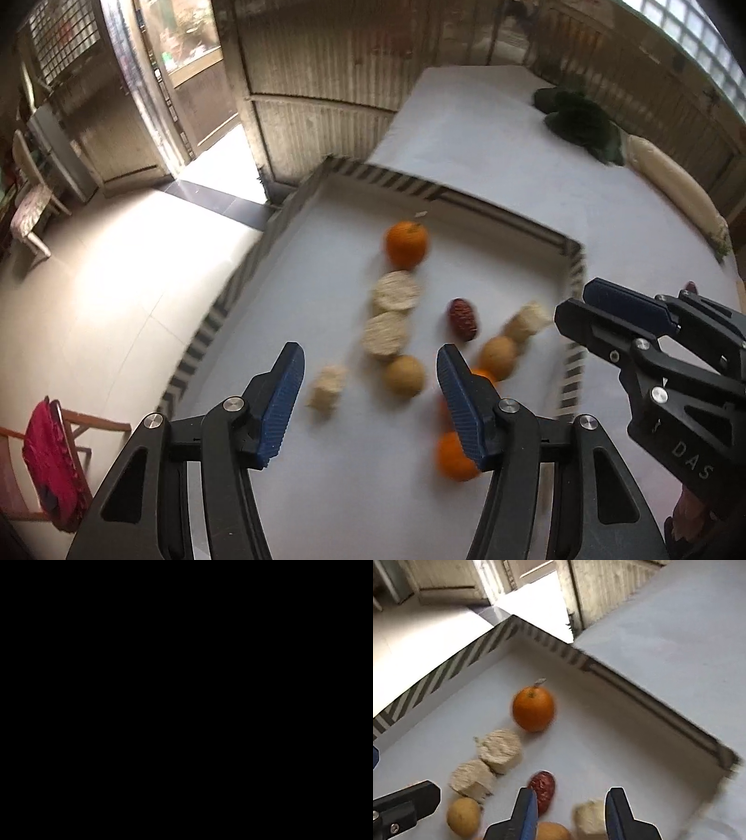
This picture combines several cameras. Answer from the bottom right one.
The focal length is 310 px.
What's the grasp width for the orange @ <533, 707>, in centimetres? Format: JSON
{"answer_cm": 3.2}
